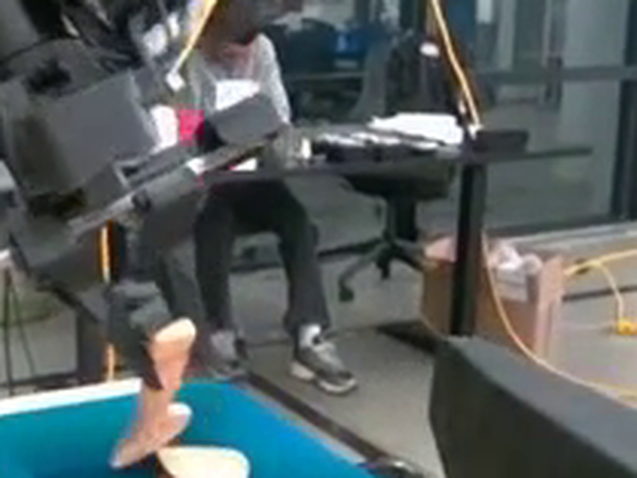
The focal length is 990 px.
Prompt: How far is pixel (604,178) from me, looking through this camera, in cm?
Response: Roughly 566 cm.

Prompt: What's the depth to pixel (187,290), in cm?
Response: 44 cm, roughly.

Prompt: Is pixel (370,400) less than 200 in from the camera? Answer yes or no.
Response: yes

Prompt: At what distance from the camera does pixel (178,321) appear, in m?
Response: Roughly 0.44 m from the viewpoint.

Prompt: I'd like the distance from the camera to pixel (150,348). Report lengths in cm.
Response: Depth: 43 cm.

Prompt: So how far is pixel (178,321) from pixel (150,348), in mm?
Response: They're about 18 mm apart.

